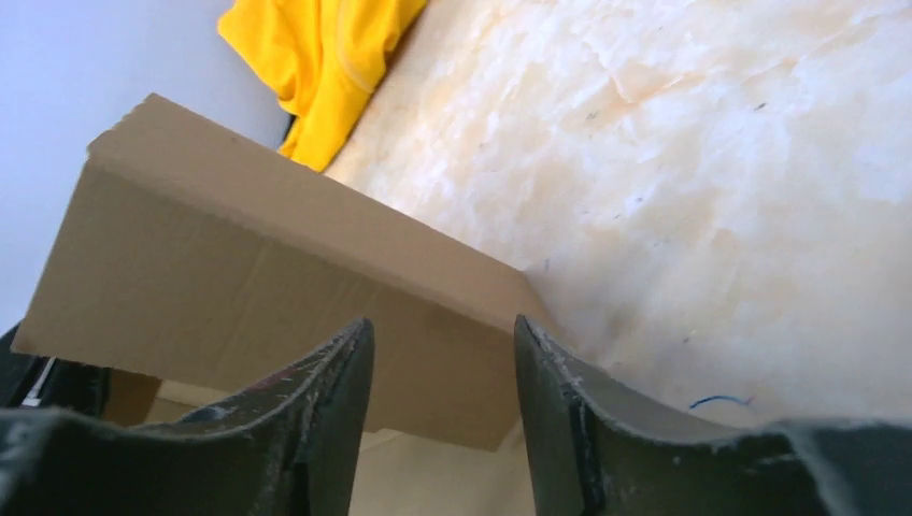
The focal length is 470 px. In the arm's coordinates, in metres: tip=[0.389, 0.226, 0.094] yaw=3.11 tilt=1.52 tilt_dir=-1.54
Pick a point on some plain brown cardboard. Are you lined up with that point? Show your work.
Plain brown cardboard: pixel (223, 255)
Where the gripper would land if it went straight down: (598, 381)
Gap right in the image ≈ -0.021 m
Gap up in the image ≈ 0.010 m
Image right, in the arm's axes = (cos(yaw), sin(yaw)) = (cos(3.11), sin(3.11)) = (-1.000, 0.032)
Image up, in the arm's axes = (-sin(yaw), cos(yaw)) = (-0.032, -1.000)
Move = gap right × image right + gap up × image up = -0.021 × (-1.000, 0.032) + 0.010 × (-0.032, -1.000) = (0.021, -0.011) m
New position = tip + move = (0.389, 0.226) + (0.021, -0.011) = (0.410, 0.215) m
Length of the move = √(0.021² + (-0.011)²) = 0.024 m
Lined up (within 0.02 m)? 0.024 ≥ 0.02, so no
